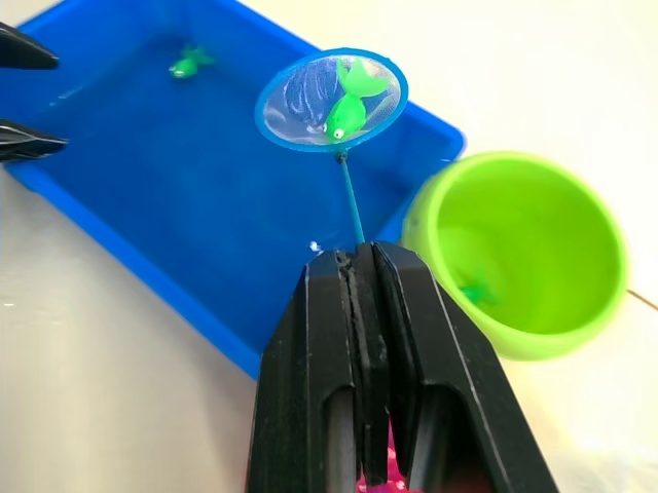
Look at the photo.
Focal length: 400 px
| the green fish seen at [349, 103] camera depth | 196 millimeters |
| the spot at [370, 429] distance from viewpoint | 63 millimeters |
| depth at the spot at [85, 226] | 229 millimeters |
